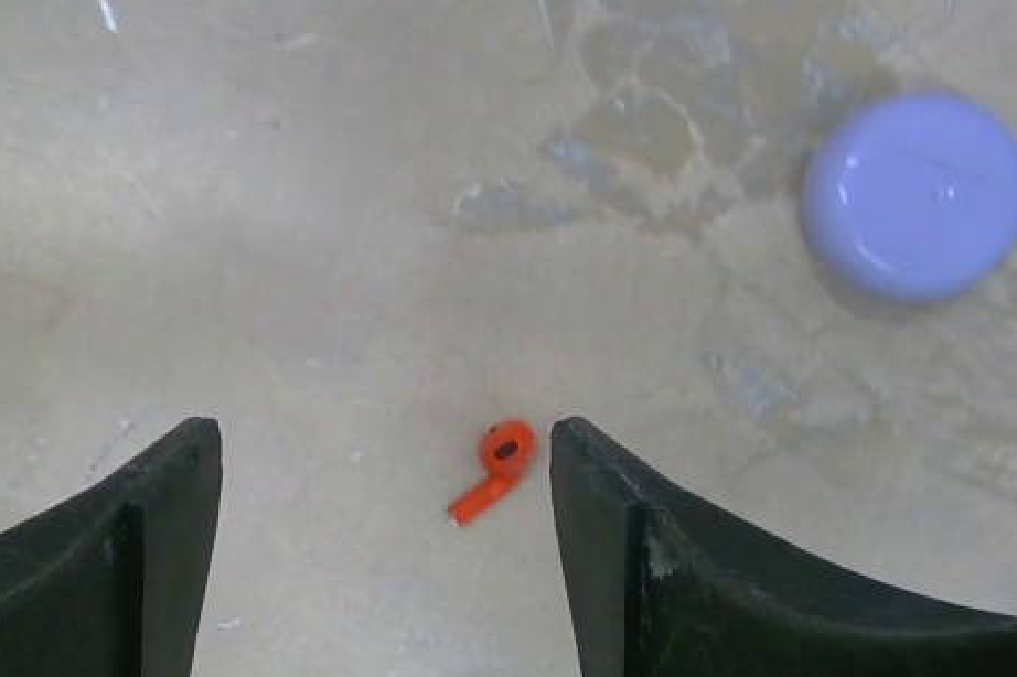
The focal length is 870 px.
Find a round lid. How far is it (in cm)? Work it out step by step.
Location: (914, 199)
Endpoints: (844, 123), (989, 268)
Size in pixels = sqrt((989 - 844)^2 + (268 - 123)^2) = 205 px
Real size: about 4.8 cm
Distance from the camera = focal length * real size / size in pixels = 870 * 4.8 / 205 = 20.4 cm
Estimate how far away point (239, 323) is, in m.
0.232
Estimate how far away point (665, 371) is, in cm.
22.6
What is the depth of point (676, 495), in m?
0.107
